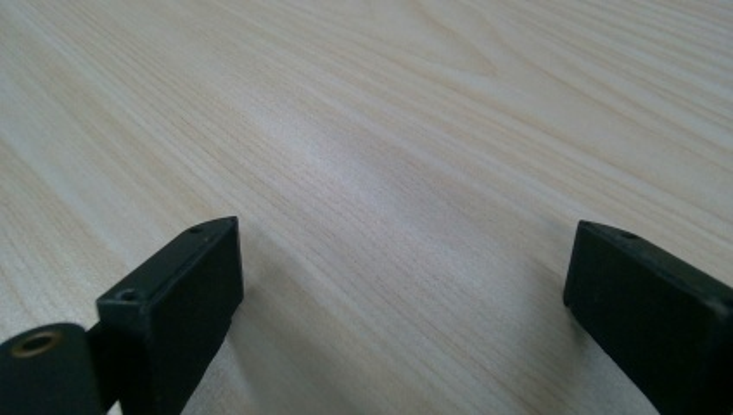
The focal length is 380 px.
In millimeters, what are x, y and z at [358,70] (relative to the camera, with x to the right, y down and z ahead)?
(-3, -51, 141)

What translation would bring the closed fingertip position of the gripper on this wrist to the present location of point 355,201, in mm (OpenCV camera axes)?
(-12, -8, 2)

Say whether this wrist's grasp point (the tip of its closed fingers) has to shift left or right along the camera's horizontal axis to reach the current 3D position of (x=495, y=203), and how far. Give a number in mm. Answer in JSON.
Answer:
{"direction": "right", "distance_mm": 30}

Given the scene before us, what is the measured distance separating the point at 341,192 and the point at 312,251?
0.021 m

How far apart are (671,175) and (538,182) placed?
0.043 m

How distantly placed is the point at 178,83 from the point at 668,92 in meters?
0.178

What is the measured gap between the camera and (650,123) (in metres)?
0.128

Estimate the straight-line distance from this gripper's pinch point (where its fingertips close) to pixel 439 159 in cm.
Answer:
2.8

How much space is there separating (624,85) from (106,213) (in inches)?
7.14

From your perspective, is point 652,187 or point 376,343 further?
point 652,187

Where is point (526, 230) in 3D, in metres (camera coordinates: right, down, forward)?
(0.047, 0.007, 0.110)

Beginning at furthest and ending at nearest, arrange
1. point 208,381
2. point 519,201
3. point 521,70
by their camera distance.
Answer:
point 521,70 → point 519,201 → point 208,381

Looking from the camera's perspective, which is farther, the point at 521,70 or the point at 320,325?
the point at 521,70

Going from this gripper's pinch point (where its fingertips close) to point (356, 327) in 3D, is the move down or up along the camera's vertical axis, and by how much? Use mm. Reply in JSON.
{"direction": "down", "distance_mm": 25}

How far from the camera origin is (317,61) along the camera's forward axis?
143 millimetres

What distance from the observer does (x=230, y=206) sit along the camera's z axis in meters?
0.114

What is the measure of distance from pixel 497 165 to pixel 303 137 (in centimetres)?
6.4

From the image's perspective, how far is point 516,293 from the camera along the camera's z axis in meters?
0.102

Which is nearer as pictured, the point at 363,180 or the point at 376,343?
the point at 376,343

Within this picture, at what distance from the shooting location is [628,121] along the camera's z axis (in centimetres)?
12.9

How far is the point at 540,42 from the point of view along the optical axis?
147 millimetres

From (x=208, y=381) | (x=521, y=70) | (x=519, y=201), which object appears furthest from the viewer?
(x=521, y=70)

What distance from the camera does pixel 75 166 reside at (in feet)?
0.397

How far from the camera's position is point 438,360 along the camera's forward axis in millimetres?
94

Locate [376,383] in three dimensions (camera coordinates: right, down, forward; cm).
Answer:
(0.2, 4.3, 9.2)

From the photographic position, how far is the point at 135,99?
0.134 m
